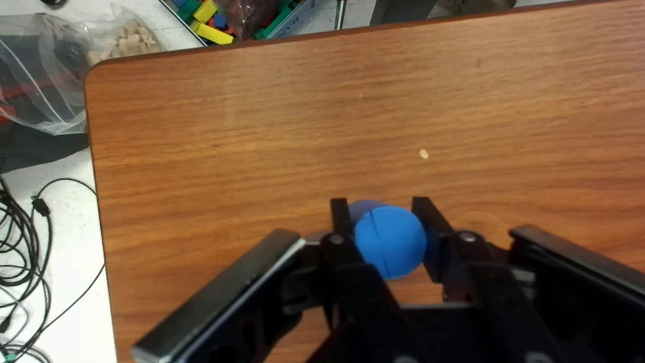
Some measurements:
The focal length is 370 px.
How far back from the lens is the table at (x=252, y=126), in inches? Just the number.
8.7
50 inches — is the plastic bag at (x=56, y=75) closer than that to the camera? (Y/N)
Y.
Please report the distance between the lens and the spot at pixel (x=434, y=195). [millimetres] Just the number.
220
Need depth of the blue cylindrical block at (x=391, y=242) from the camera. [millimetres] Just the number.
143
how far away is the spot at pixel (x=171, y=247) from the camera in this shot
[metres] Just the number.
0.225
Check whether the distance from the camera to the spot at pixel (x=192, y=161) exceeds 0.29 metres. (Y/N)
N.
